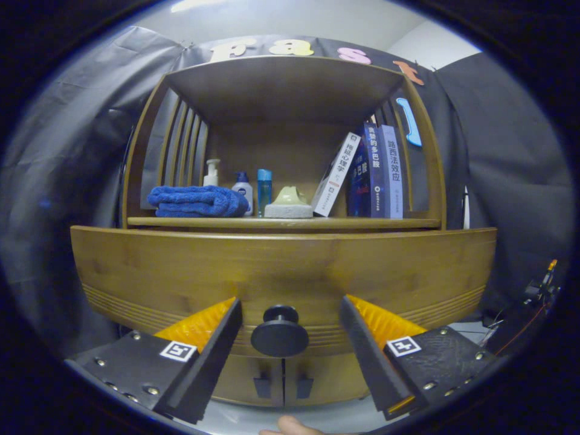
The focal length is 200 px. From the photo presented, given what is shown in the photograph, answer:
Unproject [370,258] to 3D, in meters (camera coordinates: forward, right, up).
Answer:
(0.142, 0.062, -0.036)

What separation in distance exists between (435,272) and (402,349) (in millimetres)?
126

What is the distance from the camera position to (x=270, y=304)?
14.2 centimetres

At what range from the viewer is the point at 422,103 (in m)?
0.266

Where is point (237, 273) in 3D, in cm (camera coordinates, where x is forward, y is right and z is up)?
(14.0, -4.0, -4.8)

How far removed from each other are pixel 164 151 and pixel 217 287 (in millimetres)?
384

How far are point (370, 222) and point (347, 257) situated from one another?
13.9 cm

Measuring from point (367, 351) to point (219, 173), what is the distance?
649 millimetres

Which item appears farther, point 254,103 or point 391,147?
point 254,103

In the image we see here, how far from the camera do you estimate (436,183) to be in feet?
0.892

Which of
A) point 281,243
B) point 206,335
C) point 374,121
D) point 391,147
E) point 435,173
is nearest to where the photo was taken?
point 206,335

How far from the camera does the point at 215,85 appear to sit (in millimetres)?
360

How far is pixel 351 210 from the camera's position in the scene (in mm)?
552

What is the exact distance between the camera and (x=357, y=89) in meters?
0.387

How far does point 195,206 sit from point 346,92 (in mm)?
484

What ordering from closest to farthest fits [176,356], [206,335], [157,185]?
[176,356] < [206,335] < [157,185]

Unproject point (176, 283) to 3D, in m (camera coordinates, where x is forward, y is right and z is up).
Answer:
(0.139, -0.096, -0.063)

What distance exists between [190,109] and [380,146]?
52.7cm

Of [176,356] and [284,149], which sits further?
[284,149]

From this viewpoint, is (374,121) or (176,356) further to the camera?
(374,121)

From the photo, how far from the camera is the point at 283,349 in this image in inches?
4.26

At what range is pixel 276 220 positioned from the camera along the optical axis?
25.9 cm

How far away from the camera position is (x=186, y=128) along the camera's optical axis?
0.435 metres
